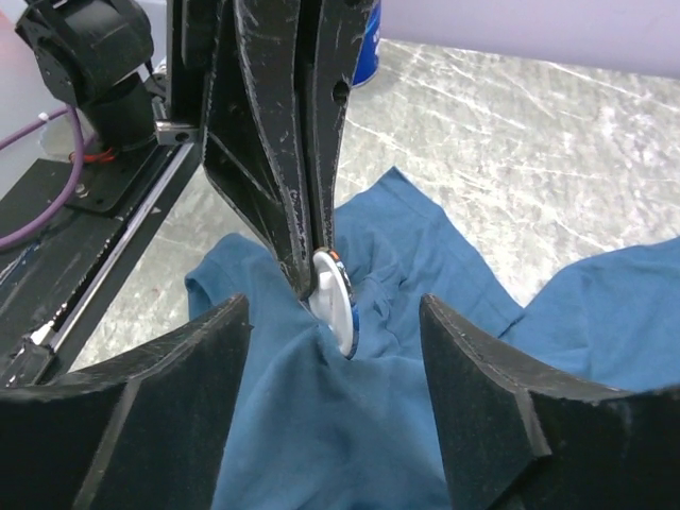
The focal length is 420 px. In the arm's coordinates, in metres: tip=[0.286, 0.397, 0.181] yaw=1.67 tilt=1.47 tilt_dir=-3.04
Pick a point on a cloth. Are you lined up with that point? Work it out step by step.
Cloth: at (332, 430)
Spot straight below the gripper: (334, 317)
Error right in the picture ≈ -0.004 m
Error up in the picture ≈ -0.013 m
Picture right, in the arm's axes = (cos(yaw), sin(yaw)) = (cos(1.67), sin(1.67)) = (-0.099, 0.995)
Picture up, in the arm's axes = (-sin(yaw), cos(yaw)) = (-0.995, -0.099)
Move = error right × picture right + error up × picture up = -0.004 × (-0.099, 0.995) + (-0.013) × (-0.995, -0.099) = (0.013, -0.003) m
Goal = tip + move = (0.286, 0.397) + (0.013, -0.003) = (0.299, 0.394) m
Length of the move = √(0.013² + (-0.003)²) = 0.013 m
Lined up (within 0.02 m)? 0.013 < 0.02, so yes
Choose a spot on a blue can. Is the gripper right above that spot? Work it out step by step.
Blue can: at (367, 66)
Spot straight below the gripper: (334, 317)
Error right in the picture ≈ 0.023 m
Error up in the picture ≈ 0.372 m
Picture right, in the arm's axes = (cos(yaw), sin(yaw)) = (cos(1.67), sin(1.67)) = (-0.099, 0.995)
Picture up, in the arm's axes = (-sin(yaw), cos(yaw)) = (-0.995, -0.099)
Move = error right × picture right + error up × picture up = 0.023 × (-0.099, 0.995) + 0.372 × (-0.995, -0.099) = (-0.372, -0.014) m
Goal = tip + move = (0.286, 0.397) + (-0.372, -0.014) = (-0.086, 0.383) m
Length of the move = √((-0.372)² + (-0.014)²) = 0.372 m
Lined up (within 0.02 m)? 0.372 ≥ 0.02, so no
